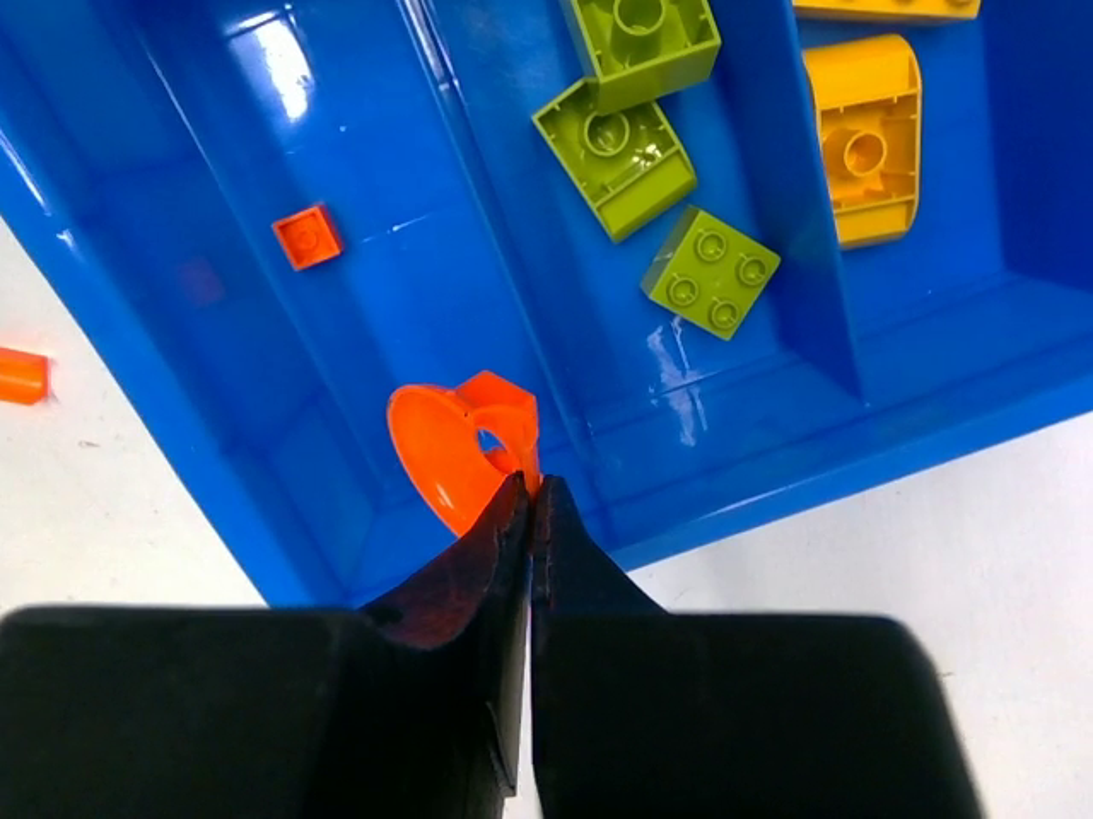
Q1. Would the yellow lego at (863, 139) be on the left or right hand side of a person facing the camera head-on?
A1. Left

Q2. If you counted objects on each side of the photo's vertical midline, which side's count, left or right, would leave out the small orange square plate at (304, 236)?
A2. Right

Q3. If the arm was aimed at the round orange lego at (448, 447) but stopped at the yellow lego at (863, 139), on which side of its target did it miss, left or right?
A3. Right

